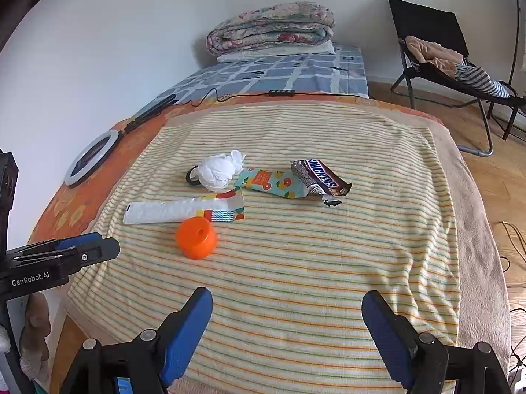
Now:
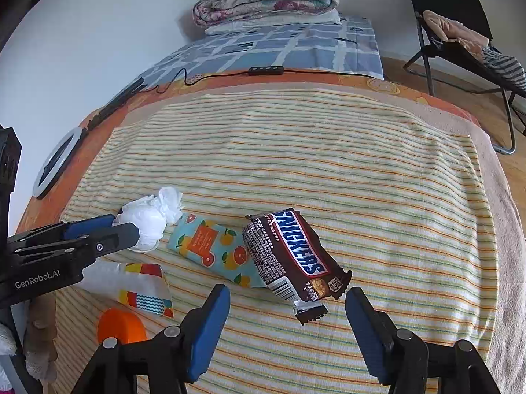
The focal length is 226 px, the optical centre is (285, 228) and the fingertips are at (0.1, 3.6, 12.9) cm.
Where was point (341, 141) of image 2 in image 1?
[339, 132]
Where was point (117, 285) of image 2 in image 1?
[193, 209]
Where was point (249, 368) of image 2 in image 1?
[297, 240]
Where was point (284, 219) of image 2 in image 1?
[312, 162]
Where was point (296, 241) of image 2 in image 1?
[320, 172]
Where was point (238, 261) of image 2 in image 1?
[286, 185]
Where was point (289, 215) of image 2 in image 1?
[315, 160]
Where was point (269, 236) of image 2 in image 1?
[305, 168]
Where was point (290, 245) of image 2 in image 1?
[316, 174]
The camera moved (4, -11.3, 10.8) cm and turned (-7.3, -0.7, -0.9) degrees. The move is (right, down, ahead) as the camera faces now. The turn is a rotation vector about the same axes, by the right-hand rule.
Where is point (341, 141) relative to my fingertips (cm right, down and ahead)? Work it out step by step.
In image 1: (339, 132)
Lens distortion: too large to triangulate
Estimated depth ~ 21.3 cm
Right of the camera ~ 5.7 cm
Down from the camera ~ -8.8 cm
Offset = (right, down, depth) - fingertips = (5.7, -8.8, 21.3) - (0.1, 3.6, 12.9) = (5.6, -12.4, 8.4) cm
Between the fingers? no
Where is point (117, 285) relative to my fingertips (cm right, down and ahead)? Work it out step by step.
In image 1: (193, 209)
Lens distortion: too large to triangulate
Estimated depth ~ 15.8 cm
Right of the camera ~ -15.3 cm
Down from the camera ~ 5.2 cm
Offset = (right, down, depth) - fingertips = (-15.3, 5.2, 15.8) - (0.1, 3.6, 12.9) = (-15.4, 1.6, 2.9) cm
Between the fingers? no
